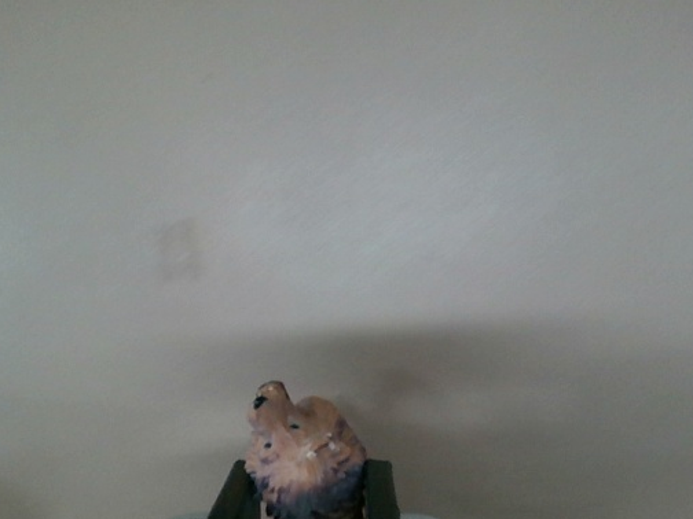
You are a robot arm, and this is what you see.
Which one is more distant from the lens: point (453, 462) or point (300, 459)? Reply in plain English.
Of point (453, 462) and point (300, 459), the one sitting further away is point (453, 462).
